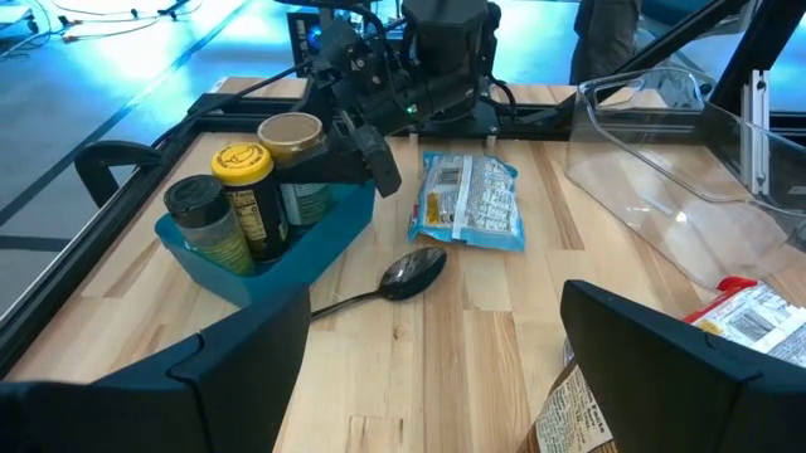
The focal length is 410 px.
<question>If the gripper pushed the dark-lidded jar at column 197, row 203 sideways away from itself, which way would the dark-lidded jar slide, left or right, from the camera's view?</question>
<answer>Left</answer>
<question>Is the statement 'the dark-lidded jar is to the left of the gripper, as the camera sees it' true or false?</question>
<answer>True</answer>
